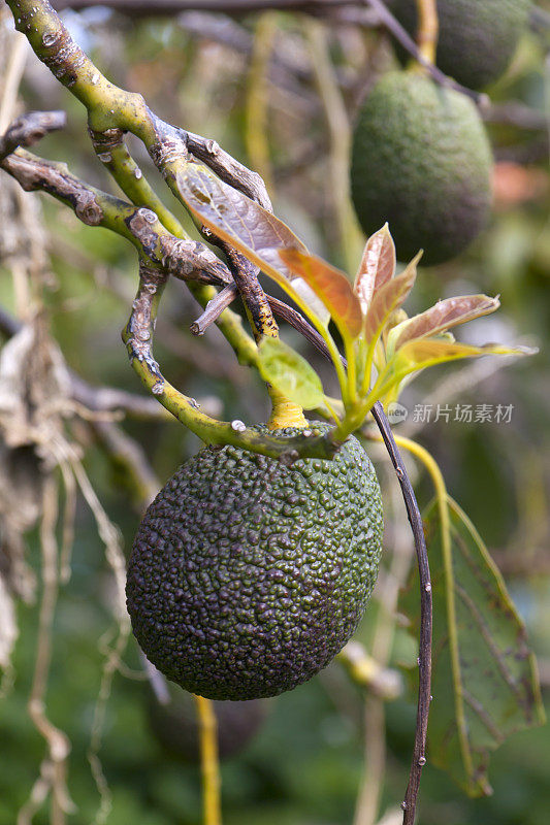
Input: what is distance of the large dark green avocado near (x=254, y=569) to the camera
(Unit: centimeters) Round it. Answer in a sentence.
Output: The camera is separated from the large dark green avocado near (x=254, y=569) by 41 cm.
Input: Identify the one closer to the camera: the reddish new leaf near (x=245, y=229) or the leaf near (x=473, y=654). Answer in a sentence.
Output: In the depth comparison of the reddish new leaf near (x=245, y=229) and the leaf near (x=473, y=654), the closer one is the reddish new leaf.
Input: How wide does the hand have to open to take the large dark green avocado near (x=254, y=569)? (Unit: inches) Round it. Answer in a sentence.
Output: Side to side, the width of the large dark green avocado near (x=254, y=569) is about 3 in.
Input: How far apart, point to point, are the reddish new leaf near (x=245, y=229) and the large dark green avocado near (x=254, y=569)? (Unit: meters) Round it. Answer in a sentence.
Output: In the real scene, the reddish new leaf near (x=245, y=229) and the large dark green avocado near (x=254, y=569) are separated by 0.10 m, point to point.
